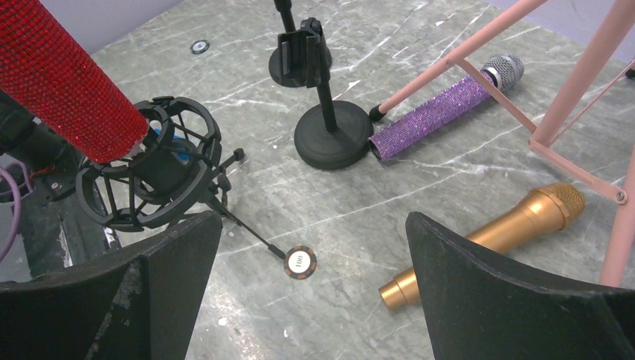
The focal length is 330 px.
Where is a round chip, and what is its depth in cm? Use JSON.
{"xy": [300, 260], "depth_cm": 39.0}
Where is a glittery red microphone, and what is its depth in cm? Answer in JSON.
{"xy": [54, 79], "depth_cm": 14.3}
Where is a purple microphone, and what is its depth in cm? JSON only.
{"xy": [459, 97], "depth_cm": 42.9}
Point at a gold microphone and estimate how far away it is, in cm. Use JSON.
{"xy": [552, 205], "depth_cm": 32.9}
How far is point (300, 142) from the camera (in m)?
0.463
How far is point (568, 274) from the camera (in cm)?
33.5
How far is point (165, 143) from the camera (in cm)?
20.3
